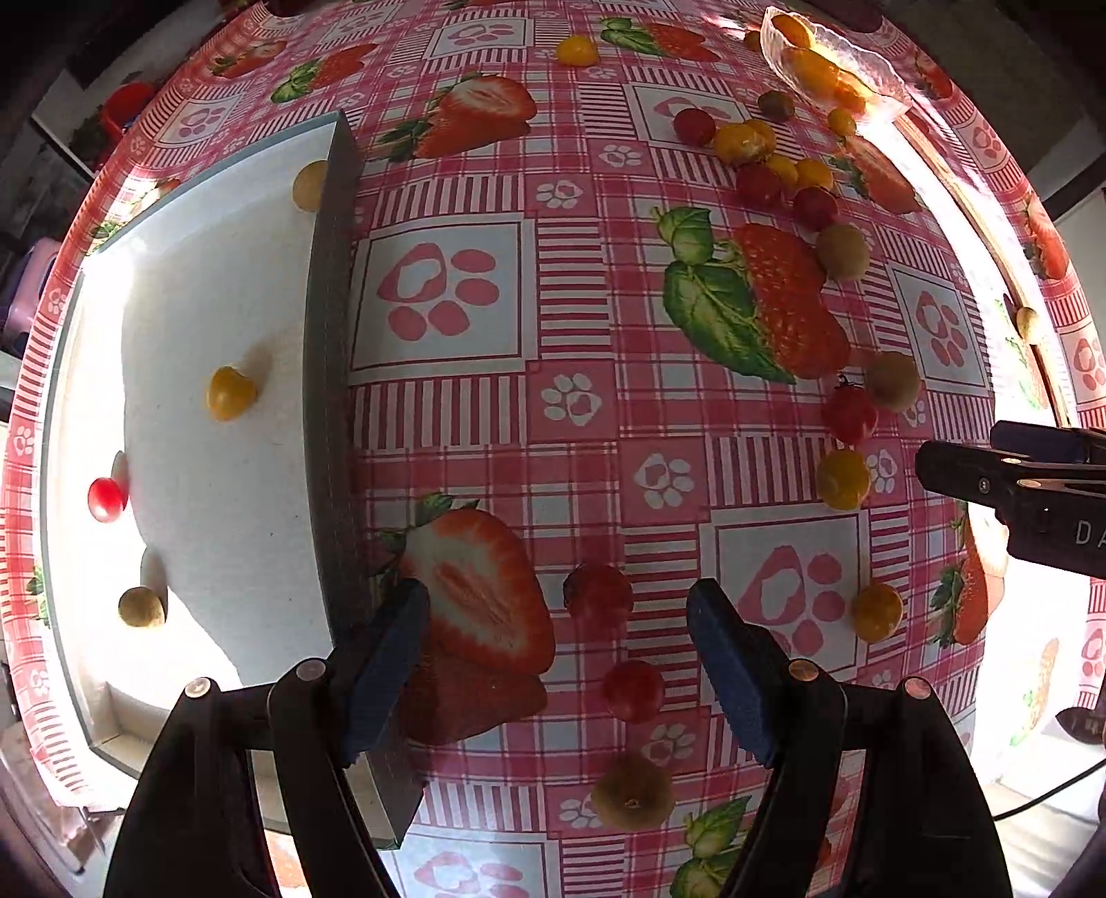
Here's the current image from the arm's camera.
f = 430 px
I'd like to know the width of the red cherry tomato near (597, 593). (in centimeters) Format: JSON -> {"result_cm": 2}
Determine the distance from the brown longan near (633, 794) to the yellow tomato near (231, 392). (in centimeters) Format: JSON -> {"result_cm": 19}
